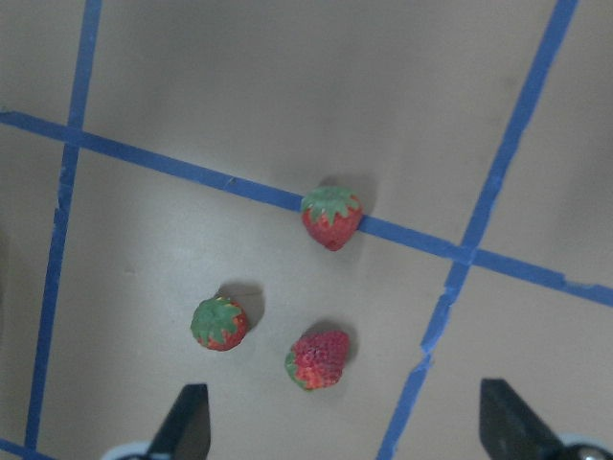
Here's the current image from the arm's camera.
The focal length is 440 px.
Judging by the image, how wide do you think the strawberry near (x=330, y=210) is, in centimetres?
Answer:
It's about 3.0cm across.
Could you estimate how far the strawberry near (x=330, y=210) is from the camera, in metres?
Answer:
Maybe 0.223m.
